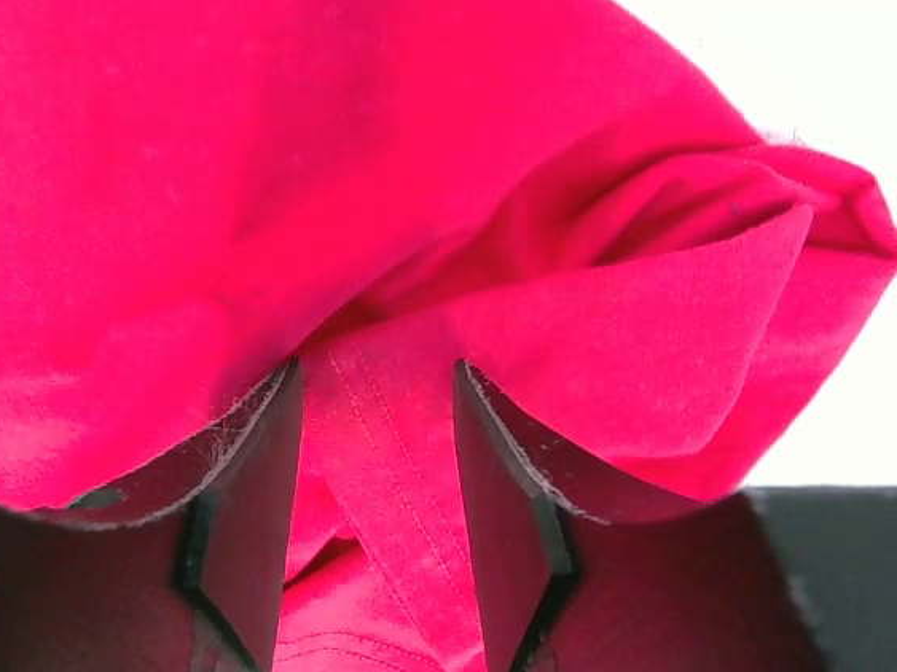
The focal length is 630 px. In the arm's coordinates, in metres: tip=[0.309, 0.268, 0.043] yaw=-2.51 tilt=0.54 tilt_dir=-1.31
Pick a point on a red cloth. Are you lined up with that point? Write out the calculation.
Red cloth: at (193, 147)
Going straight down, the gripper lands at: (374, 376)
Gap right in the picture ≈ -0.038 m
Gap up in the picture ≈ 0.054 m
Picture right, in the arm's axes = (cos(yaw), sin(yaw)) = (cos(-2.51), sin(-2.51)) = (-0.807, -0.590)
Picture up, in the arm's axes = (-sin(yaw), cos(yaw)) = (0.590, -0.807)
Move = gap right * picture right + gap up * picture up = -0.038 * (-0.807, -0.590) + 0.054 * (0.590, -0.807) = (0.063, -0.021) m
Target = tip + move = (0.309, 0.268) + (0.063, -0.021) = (0.372, 0.247) m
Length of the move = sqrt(0.063^2 + (-0.021)^2) = 0.066 m
Lined up (within 0.02 m)? 0.066 >= 0.02, so no
